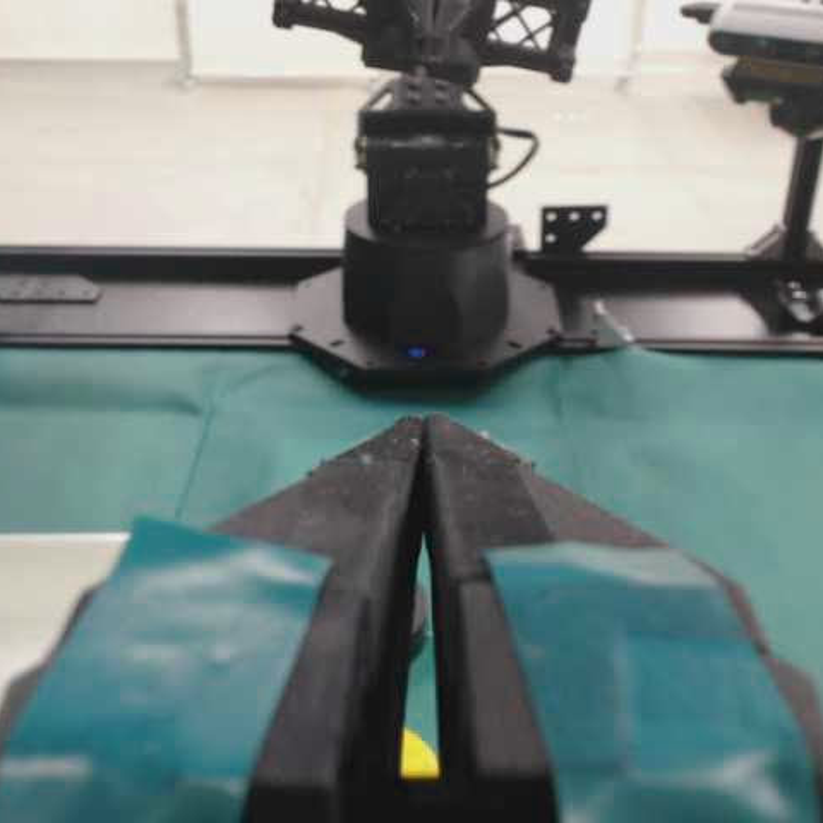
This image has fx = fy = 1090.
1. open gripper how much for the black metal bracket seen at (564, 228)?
5.4 centimetres.
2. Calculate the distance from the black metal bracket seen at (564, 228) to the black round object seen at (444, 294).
22.7 centimetres.
